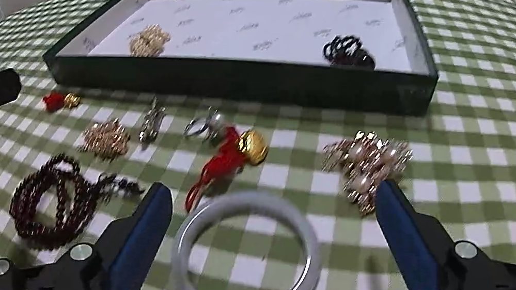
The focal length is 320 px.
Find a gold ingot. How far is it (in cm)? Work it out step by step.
Location: (253, 146)
Opposite edges: (243, 133), (263, 160)
Size in pixels = sqrt((263 - 243)**2 + (160 - 133)**2) = 34 px
Physical size ~ 2.0 cm
Depth = focal length * physical size / size in pixels = 320 * 2.0 / 34 = 18.8 cm
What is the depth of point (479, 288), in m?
0.054
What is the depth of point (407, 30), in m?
0.262
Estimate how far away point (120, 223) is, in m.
0.084
